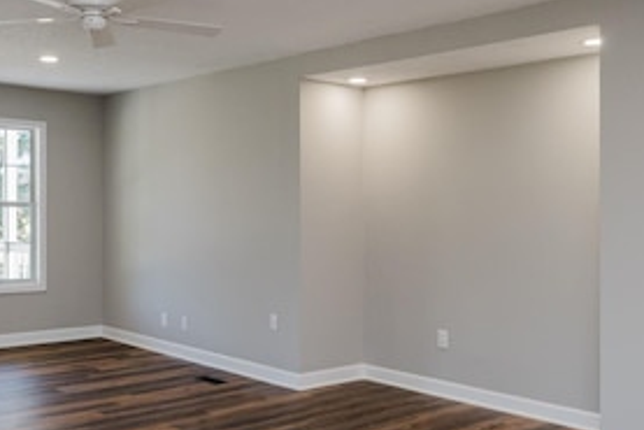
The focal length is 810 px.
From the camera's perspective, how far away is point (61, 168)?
26.3 feet

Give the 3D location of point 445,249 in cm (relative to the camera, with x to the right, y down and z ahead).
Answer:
(87, 26, 594)

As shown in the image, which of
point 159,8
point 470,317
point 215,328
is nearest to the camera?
point 159,8

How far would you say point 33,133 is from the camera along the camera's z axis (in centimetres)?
790

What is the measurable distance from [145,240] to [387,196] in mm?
2647

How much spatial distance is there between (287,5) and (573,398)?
3013 millimetres

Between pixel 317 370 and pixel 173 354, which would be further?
pixel 173 354

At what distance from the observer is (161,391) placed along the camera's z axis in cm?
589

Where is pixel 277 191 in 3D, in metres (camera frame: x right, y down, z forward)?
(-0.36, -0.17, 6.25)

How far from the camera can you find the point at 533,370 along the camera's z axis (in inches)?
214

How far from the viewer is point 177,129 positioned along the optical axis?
23.9 ft

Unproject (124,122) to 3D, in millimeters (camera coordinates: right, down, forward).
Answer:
(-1997, -926, 8025)

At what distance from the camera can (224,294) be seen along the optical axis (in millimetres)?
6798

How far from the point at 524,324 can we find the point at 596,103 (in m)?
1.48

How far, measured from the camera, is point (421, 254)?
6.09 m

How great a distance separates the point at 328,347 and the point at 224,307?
1054mm

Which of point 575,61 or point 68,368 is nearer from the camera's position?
point 575,61

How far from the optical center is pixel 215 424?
504cm

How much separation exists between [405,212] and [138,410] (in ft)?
8.04

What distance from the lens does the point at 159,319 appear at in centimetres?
757

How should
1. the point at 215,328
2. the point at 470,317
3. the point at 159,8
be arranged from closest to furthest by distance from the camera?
1. the point at 159,8
2. the point at 470,317
3. the point at 215,328

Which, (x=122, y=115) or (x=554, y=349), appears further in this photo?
(x=122, y=115)

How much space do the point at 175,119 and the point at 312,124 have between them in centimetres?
173
